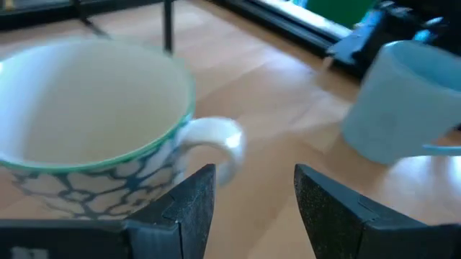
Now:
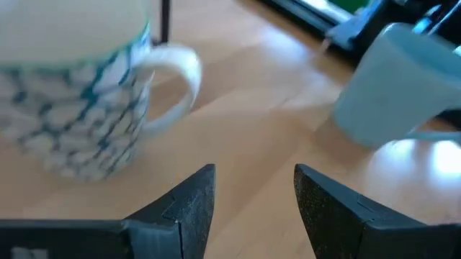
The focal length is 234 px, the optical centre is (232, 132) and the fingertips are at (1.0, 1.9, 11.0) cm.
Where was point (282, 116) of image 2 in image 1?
[291, 138]
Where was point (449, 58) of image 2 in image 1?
[456, 69]
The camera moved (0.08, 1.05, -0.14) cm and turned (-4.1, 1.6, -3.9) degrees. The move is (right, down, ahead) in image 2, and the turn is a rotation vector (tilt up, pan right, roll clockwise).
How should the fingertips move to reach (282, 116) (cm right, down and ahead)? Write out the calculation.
Same point in image 1: (291, 138)
Lens distortion: small
With the camera's turn undone = (291, 138) rotated by (4.1, -1.6, 3.9) degrees = (284, 125)
Parallax in y = 125 - 116 = 9 px, too small to triangulate
Estimated depth ≈ 25.0 cm
Right of the camera = (x - centre x) · depth / focal length = (282 - 232) · 25.0 / 234 = 5.3 cm
Down from the camera = (y - centre y) · depth / focal length = (116 - 132) · 25.0 / 234 = -1.7 cm
Offset = (right, down, depth) - fingertips = (5.3, -1.7, 25.0) - (1.0, 1.9, 11.0) = (4.3, -3.6, 14.0) cm
Would the fingertips close on that exact spot? no
